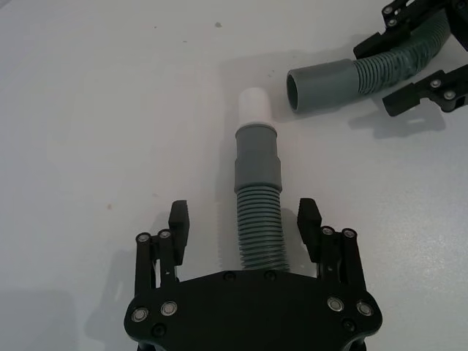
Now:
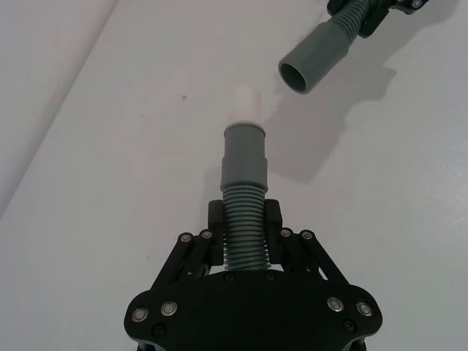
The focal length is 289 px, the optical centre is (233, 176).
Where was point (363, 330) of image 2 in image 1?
on the gripper
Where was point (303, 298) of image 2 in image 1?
on the gripper
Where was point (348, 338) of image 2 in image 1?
on the gripper
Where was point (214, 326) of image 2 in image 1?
on the gripper
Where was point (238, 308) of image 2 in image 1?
on the gripper
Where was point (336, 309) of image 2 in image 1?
on the gripper
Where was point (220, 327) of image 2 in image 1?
on the gripper
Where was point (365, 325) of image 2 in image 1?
on the gripper
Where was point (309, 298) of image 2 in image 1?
on the gripper
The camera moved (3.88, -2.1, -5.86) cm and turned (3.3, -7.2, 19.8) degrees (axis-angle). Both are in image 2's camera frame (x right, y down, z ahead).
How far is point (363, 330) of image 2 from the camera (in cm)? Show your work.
In image 1: it moves with the camera, so can't triangulate
Depth by eye ≈ 9.0 cm
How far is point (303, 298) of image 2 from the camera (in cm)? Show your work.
In image 1: it moves with the camera, so can't triangulate
Depth by eye ≈ 9.9 cm
